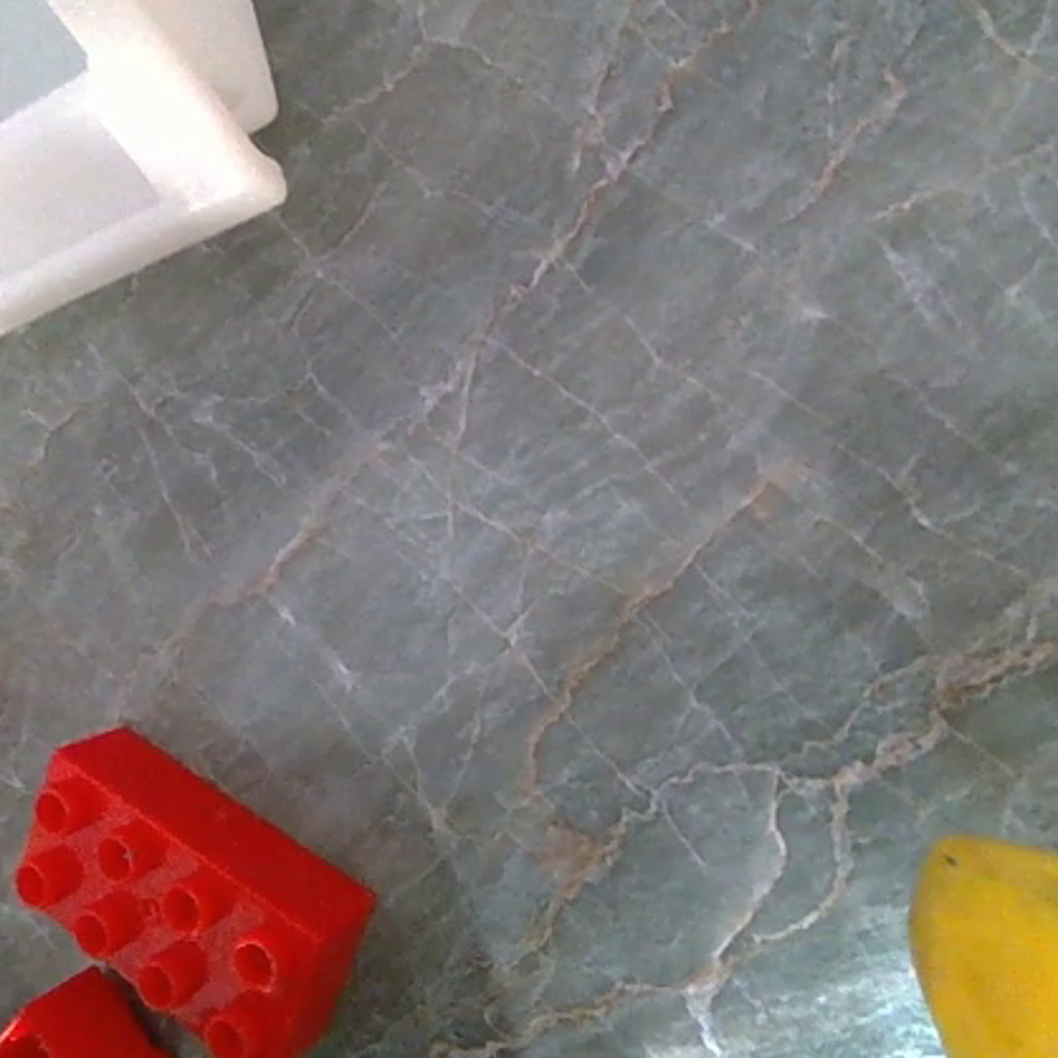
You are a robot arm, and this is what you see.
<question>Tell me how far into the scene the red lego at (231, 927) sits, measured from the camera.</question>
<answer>16.6 cm</answer>
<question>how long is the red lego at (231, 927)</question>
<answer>6.6 cm</answer>
